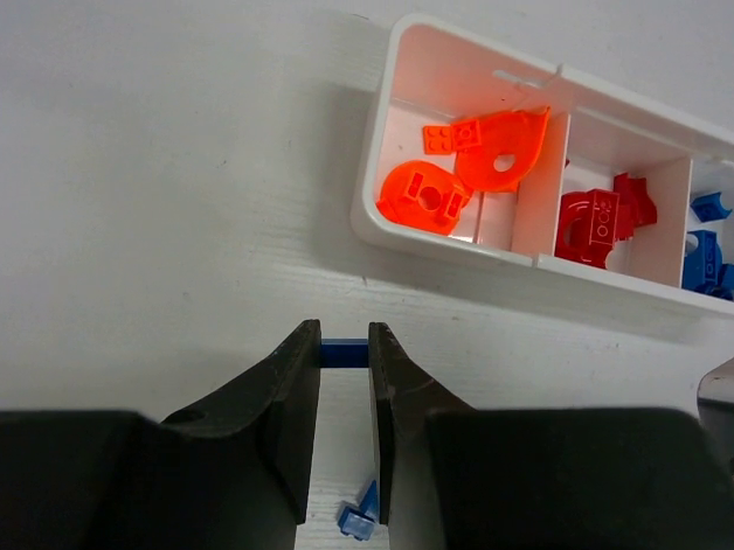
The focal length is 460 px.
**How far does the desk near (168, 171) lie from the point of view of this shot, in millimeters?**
221 millimeters

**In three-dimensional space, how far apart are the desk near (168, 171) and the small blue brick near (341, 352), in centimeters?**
14.0 centimeters

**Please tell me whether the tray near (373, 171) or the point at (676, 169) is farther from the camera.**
the point at (676, 169)

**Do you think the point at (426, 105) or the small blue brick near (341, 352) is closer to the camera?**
the small blue brick near (341, 352)

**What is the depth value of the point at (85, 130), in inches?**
8.4 inches

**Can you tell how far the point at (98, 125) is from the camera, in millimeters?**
214 millimeters

